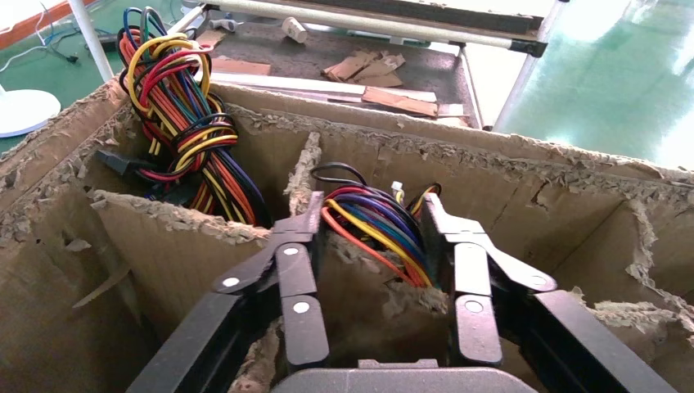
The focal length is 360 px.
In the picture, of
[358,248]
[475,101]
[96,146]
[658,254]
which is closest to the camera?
[358,248]

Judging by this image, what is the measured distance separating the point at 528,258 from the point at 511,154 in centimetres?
8.4

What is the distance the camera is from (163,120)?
18.1cm

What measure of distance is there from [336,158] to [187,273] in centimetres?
10.1

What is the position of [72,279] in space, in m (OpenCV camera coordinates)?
(-0.130, 0.037, 0.166)

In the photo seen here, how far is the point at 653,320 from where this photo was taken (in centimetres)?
15.3

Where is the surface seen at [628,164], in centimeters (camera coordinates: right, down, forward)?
(15.1, -2.0, 19.2)

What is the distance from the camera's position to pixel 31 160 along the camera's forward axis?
0.144 meters

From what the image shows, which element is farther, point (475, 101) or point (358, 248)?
point (475, 101)

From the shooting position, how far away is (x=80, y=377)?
0.177m

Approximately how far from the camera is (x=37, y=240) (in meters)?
0.146

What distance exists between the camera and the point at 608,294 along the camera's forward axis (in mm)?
194

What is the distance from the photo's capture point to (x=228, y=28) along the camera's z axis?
4.722 feet

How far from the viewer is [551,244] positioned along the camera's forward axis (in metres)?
0.230

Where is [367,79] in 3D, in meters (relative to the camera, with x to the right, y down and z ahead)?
(0.064, -0.444, 1.300)

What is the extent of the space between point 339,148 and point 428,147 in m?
0.051

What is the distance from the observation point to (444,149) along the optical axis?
0.202 m

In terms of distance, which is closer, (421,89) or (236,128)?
(236,128)

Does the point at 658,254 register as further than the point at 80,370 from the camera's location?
Yes

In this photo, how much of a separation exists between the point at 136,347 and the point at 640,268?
283 millimetres

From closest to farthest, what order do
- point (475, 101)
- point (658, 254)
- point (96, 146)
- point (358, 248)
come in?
1. point (358, 248)
2. point (96, 146)
3. point (658, 254)
4. point (475, 101)

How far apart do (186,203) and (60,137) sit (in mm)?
64
